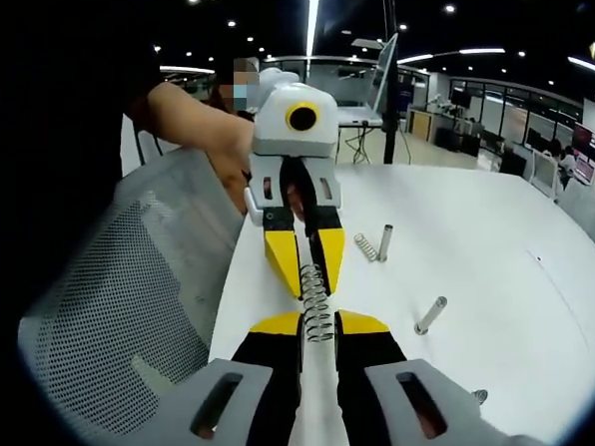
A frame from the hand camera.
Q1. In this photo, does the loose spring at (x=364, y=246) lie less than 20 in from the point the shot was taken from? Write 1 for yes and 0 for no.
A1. 1

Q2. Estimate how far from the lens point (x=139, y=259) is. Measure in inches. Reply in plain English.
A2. From the lens, point (x=139, y=259) is about 7.3 in away.

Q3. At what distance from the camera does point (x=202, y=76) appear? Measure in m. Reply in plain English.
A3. The z-distance from the camera to point (x=202, y=76) is 4.279 m.

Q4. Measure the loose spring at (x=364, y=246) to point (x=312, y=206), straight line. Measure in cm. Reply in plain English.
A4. A string stretched from the loose spring at (x=364, y=246) to point (x=312, y=206) would measure 16.1 cm.

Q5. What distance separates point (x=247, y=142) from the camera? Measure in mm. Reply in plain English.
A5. From the viewpoint of this photo, point (x=247, y=142) is 234 mm away.

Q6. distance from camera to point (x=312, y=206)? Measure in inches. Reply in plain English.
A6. Relative to the camera, point (x=312, y=206) sits at a depth of 6.9 in.

